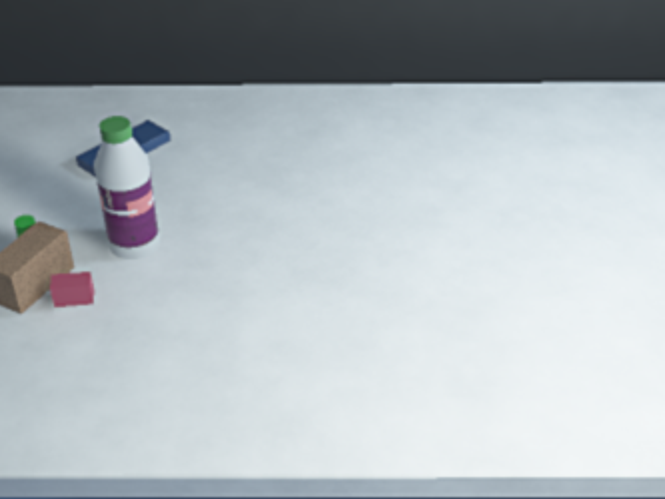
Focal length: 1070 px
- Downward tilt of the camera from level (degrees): 38
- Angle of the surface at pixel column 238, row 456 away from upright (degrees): 90
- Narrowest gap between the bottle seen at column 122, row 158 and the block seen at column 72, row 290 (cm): 5
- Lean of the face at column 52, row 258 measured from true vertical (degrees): 1
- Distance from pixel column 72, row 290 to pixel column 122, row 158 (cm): 14
